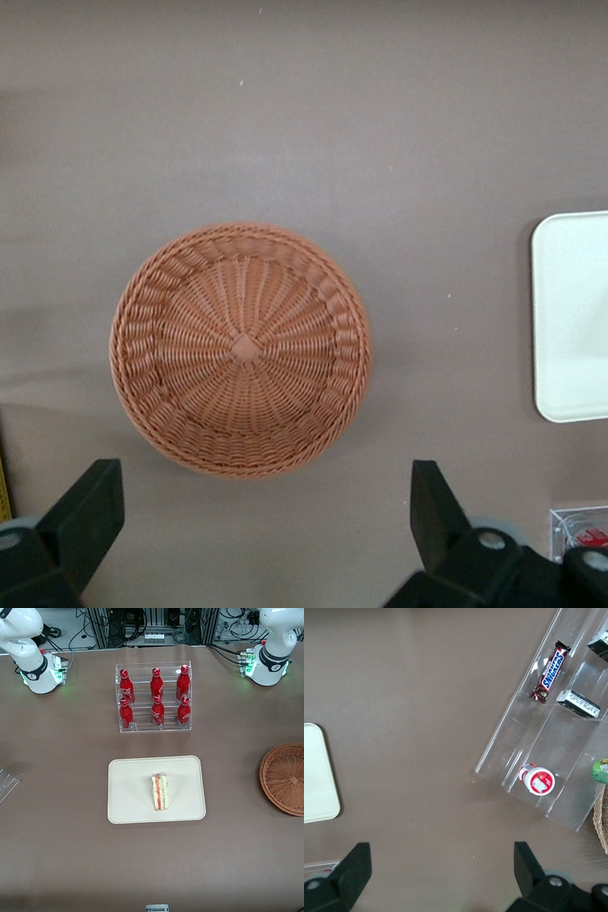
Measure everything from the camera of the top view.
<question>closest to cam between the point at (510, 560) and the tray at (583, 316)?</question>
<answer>The point at (510, 560).</answer>
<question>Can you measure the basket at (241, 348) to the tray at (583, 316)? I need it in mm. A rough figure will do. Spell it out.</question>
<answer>Four hundred thirty-three millimetres.</answer>
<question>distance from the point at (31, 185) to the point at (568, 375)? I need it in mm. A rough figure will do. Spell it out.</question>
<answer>Seven hundred one millimetres.</answer>
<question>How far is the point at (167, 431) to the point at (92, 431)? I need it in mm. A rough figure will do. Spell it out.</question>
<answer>One hundred twelve millimetres.</answer>
